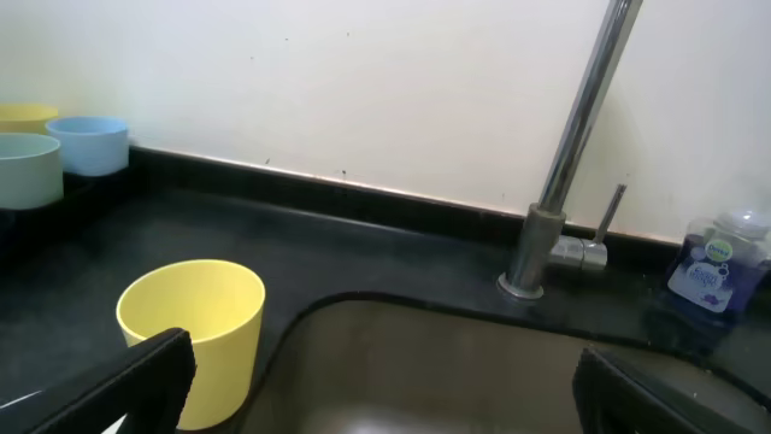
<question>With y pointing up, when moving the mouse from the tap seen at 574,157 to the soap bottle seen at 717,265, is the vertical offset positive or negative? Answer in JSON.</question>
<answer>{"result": "negative"}</answer>
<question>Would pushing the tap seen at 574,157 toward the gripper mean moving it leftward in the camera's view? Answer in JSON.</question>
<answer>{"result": "yes"}</answer>
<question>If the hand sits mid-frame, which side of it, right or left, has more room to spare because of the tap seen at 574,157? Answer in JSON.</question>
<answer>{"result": "left"}</answer>
